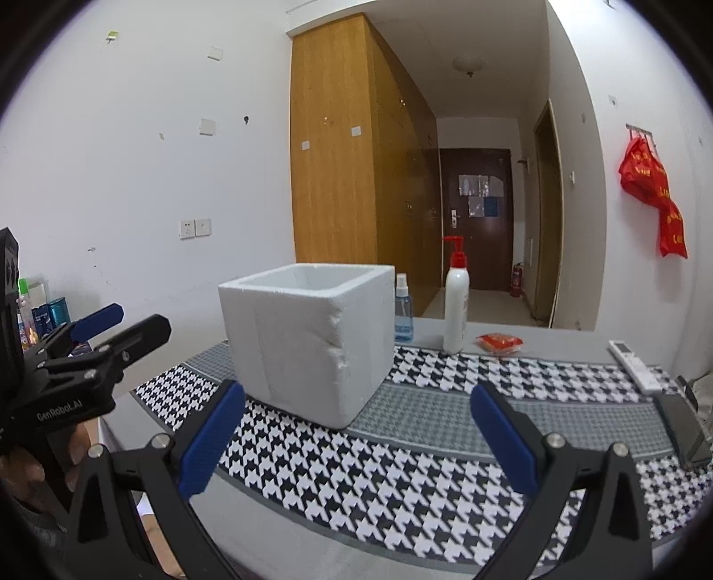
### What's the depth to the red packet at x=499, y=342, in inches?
around 16.9 inches

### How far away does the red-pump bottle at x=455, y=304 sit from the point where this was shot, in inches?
around 16.8 inches

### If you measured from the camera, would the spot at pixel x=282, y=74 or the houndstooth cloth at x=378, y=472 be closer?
the houndstooth cloth at x=378, y=472

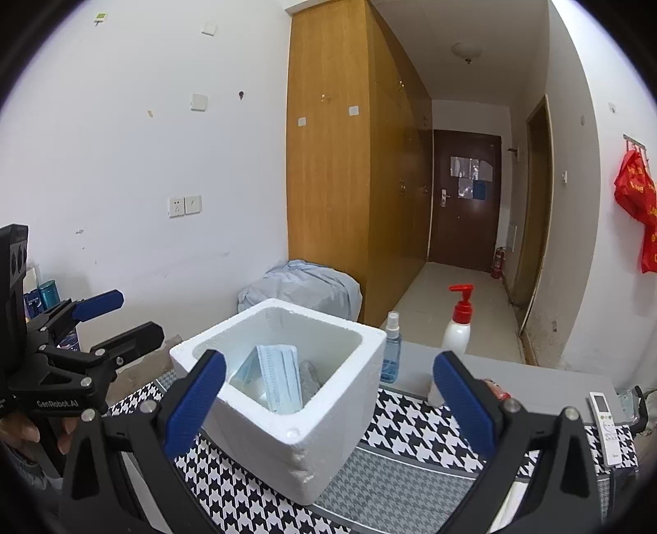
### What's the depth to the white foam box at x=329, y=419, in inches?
around 6.9 inches

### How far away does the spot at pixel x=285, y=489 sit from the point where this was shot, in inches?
around 7.6 inches

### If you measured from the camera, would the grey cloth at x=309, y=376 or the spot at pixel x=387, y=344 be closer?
the grey cloth at x=309, y=376

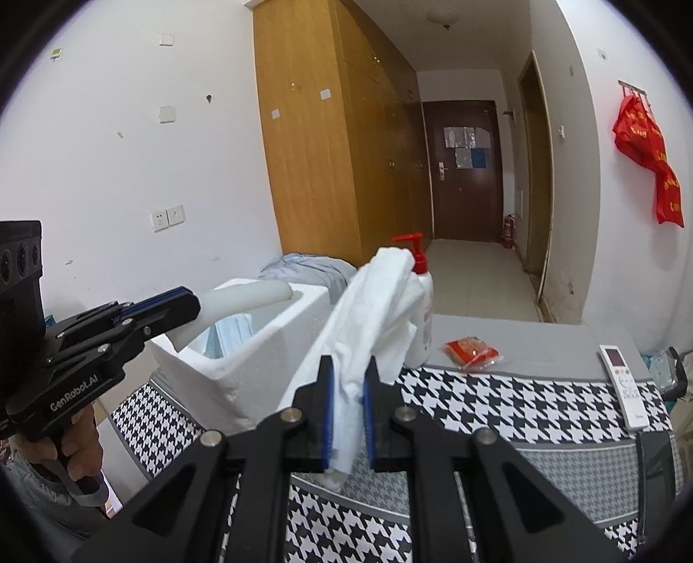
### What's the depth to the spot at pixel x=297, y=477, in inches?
around 9.6 inches

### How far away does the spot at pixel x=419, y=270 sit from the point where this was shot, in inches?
around 13.4 inches

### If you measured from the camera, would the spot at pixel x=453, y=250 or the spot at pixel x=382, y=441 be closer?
the spot at pixel x=382, y=441

